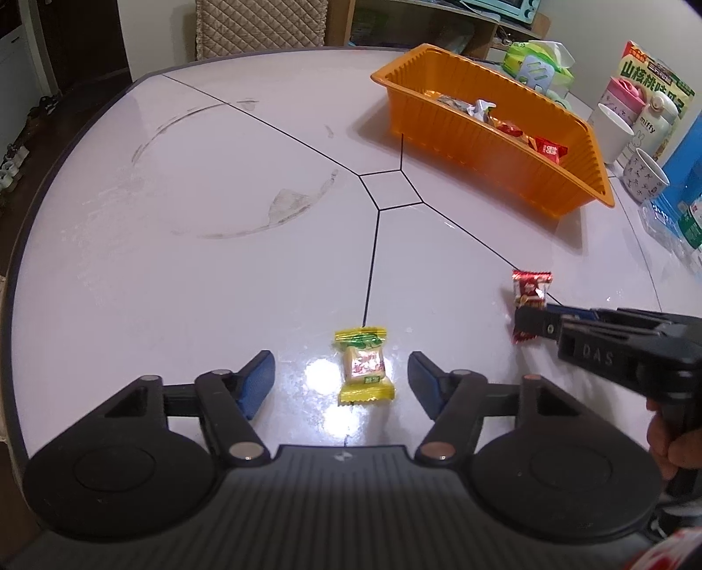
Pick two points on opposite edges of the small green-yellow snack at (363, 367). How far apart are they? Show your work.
Real size ≈ 4.6 cm
Endpoints: (359, 327), (367, 401)
Size in the image = √((367 − 359)² + (401 − 327)²) = 74 px
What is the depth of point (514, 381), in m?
0.208
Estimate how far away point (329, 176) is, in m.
0.290
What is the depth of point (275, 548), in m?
0.036
